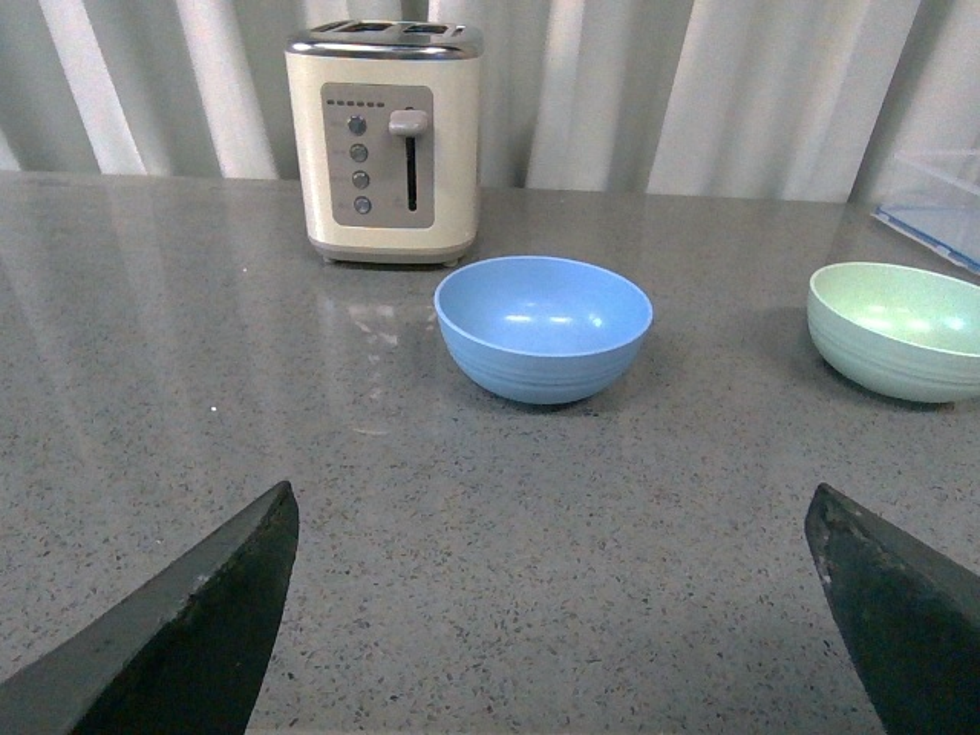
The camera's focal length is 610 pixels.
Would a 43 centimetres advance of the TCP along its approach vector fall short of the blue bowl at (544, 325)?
No
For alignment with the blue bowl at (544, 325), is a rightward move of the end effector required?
Yes
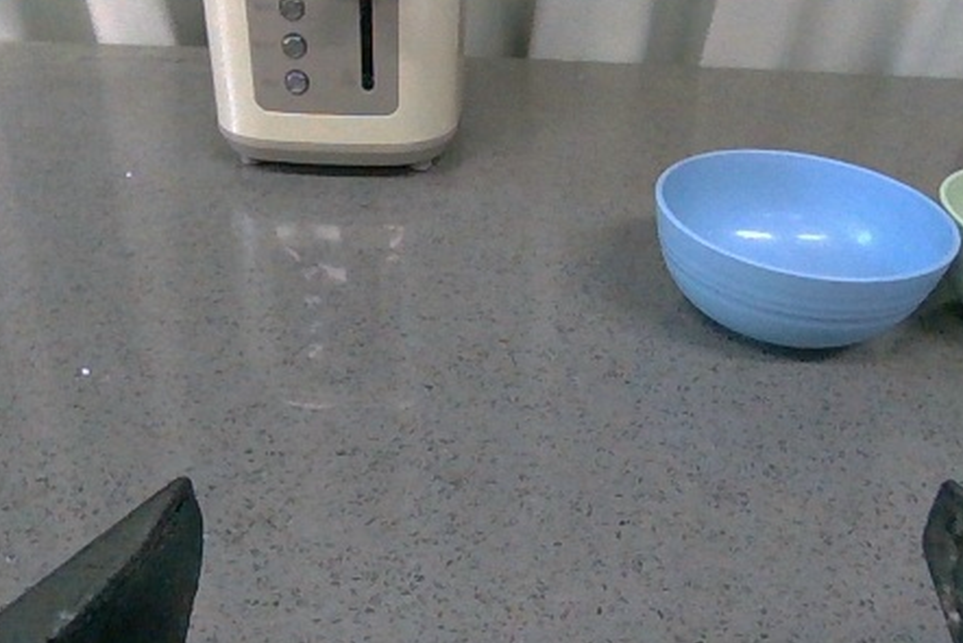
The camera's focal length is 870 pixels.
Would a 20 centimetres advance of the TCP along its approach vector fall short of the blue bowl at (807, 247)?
Yes
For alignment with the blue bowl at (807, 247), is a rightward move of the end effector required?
Yes
